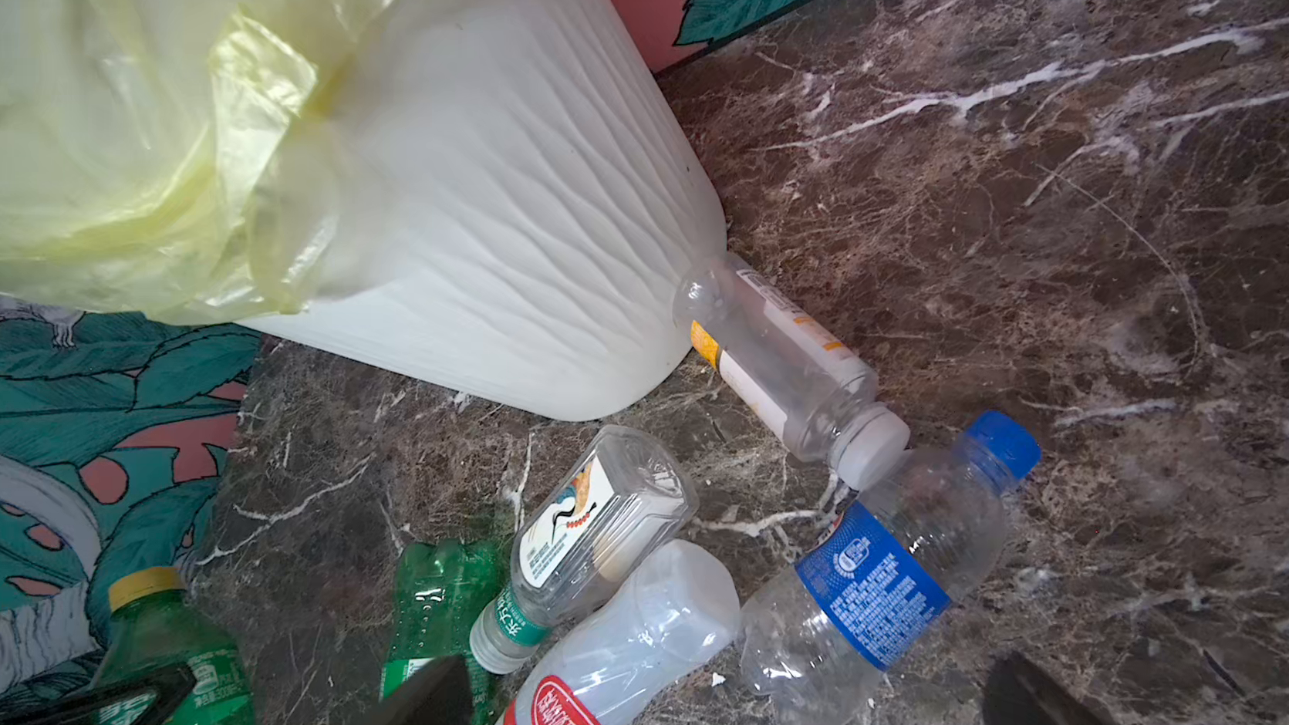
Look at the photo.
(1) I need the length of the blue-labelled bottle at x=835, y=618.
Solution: 15.3cm
